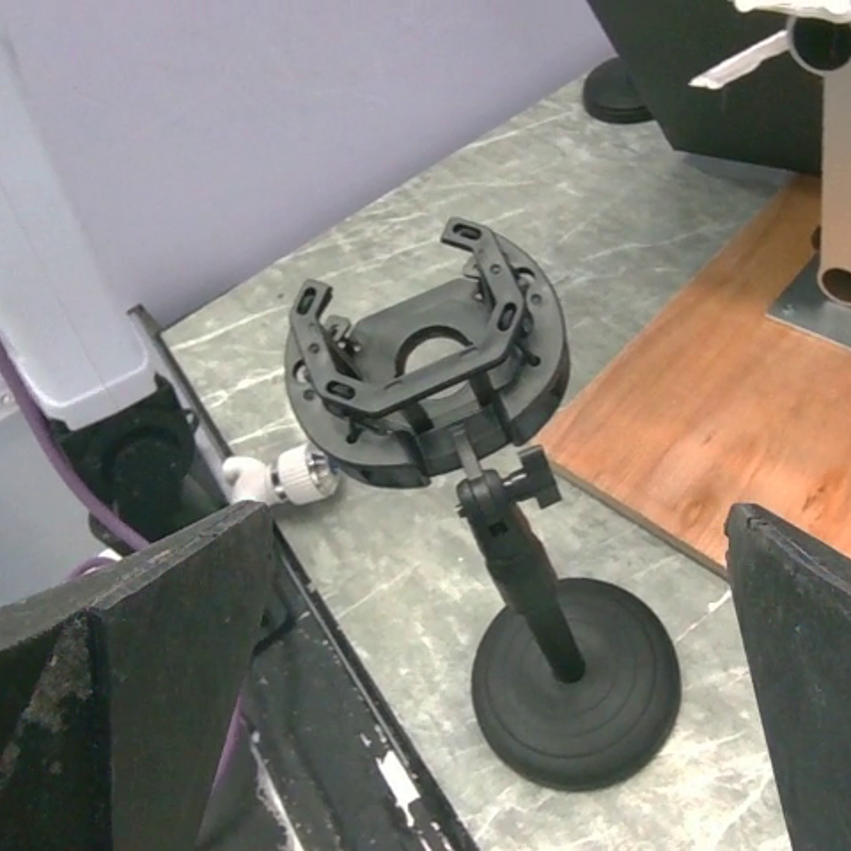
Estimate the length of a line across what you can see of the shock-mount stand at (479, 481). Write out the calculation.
True span ≈ 24.9 cm
Endpoints: (402, 301), (611, 785)
Span in the image = √((611 - 402)² + (785 - 301)²) = 527 px
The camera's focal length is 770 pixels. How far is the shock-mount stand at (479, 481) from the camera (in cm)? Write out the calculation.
Distance from the camera = focal length · true span / span in the image = 770 · 24.9 / 527 = 36.4 cm
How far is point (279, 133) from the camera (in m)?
0.690
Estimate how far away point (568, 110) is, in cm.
75.8
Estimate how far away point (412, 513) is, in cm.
50.1
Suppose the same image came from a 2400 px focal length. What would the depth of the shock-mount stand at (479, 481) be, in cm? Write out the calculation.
Distance from the camera = focal length · true span / span in the image = 2400 · 24.9 / 527 = 113.4 cm
